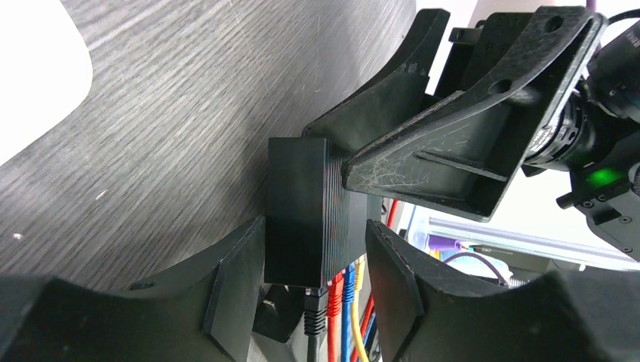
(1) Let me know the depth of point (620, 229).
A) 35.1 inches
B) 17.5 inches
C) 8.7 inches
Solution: C
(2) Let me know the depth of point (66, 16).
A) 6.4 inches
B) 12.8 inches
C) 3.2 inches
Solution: C
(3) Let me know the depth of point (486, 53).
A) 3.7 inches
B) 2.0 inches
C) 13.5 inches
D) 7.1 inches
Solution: D
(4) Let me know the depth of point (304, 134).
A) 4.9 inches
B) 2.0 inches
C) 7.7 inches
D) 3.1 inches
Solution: C
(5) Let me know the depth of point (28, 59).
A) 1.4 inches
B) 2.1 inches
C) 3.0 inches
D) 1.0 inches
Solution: C
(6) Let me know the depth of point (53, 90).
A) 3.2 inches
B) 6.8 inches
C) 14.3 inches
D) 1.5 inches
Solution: A
